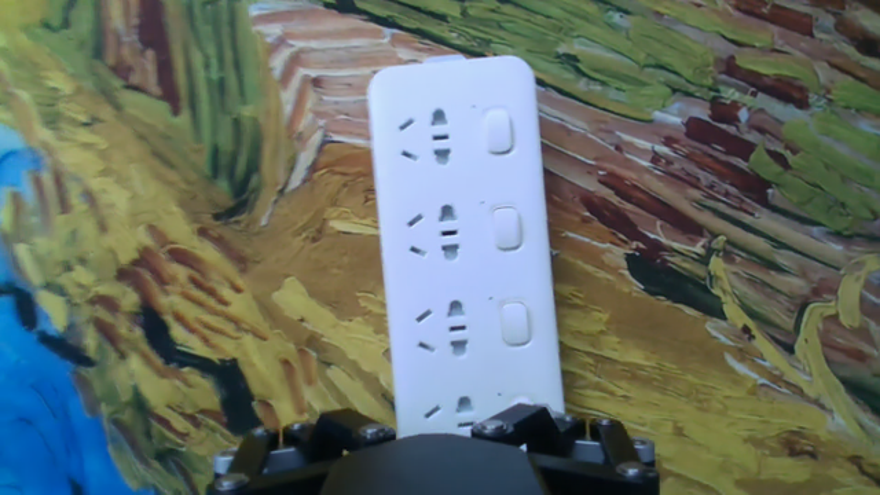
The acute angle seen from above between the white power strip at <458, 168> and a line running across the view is 85 degrees.
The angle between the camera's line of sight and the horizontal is 89 degrees.
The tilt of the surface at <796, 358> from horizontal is 0 degrees.
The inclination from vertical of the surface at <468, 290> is 90 degrees.
